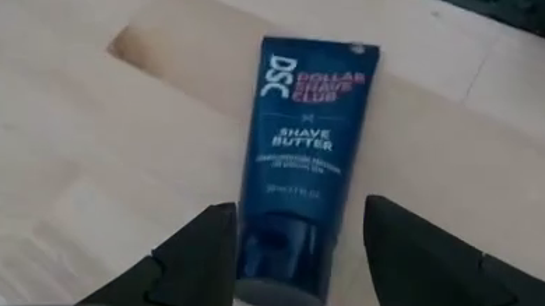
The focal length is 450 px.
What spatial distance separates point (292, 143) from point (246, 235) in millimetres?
32

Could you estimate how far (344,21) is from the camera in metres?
0.183

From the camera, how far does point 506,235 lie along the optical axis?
143 mm

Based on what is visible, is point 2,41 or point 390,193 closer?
point 390,193

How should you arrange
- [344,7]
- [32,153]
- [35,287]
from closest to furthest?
[35,287] < [32,153] < [344,7]

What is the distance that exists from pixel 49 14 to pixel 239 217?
0.137m

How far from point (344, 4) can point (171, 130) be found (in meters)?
0.089

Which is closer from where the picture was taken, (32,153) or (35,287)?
(35,287)

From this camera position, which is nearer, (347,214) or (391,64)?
(347,214)

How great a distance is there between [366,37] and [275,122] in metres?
0.062

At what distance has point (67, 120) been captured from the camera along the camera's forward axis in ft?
0.559

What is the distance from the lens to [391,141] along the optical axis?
6.26 inches

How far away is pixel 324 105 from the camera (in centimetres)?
14.8

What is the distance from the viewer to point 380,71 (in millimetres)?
172

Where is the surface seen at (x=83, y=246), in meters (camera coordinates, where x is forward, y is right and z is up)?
(0.149, -0.063, -0.031)

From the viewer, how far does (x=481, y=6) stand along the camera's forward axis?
7.18 inches

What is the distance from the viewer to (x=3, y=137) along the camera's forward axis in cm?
16.9

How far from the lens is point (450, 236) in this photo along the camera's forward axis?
0.084 metres

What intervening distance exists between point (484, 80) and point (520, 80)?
13 millimetres

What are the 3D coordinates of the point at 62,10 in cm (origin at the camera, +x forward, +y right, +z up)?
(19.6, -9.4, 6.4)

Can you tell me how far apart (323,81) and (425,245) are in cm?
8.5

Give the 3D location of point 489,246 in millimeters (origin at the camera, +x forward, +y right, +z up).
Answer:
(142, 66, -28)

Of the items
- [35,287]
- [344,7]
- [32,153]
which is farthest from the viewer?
[344,7]
